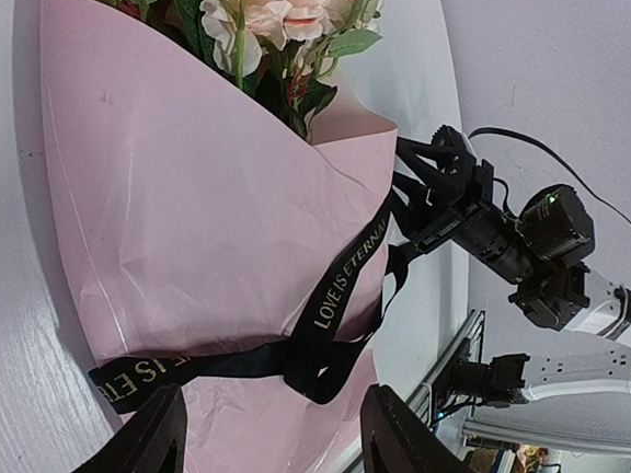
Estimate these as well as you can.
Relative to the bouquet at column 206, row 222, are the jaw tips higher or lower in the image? Lower.
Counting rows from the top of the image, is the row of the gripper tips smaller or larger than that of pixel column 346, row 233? Larger.
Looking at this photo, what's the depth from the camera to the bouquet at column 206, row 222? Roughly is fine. Roughly 6 inches.
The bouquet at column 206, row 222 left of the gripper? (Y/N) Y.
